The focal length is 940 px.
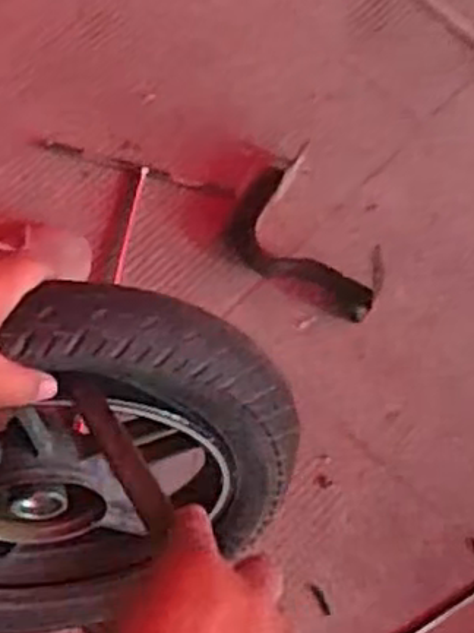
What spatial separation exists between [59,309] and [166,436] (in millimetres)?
148

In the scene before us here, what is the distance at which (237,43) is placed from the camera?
1006mm

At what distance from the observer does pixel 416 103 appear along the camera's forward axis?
0.997 metres

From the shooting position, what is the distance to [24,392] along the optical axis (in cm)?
49.8

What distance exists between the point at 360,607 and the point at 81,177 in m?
0.476

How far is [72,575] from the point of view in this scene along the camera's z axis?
0.721m

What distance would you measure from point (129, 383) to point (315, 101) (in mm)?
521

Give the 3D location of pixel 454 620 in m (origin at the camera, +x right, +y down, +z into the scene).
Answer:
(0.185, 0.259, 0.783)

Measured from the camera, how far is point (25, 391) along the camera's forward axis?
49.8cm

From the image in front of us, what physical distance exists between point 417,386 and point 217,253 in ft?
0.740

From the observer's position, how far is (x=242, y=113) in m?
0.967

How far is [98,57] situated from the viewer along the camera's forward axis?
976 millimetres

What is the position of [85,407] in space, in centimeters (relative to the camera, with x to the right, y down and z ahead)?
(-8.5, 5.1, 52.1)

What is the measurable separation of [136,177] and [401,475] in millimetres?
376

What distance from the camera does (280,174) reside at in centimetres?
93.6

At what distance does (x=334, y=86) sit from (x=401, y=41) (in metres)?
0.101

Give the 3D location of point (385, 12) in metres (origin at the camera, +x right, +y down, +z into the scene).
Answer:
(0.160, -0.325, 1.051)

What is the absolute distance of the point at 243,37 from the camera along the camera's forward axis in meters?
1.010
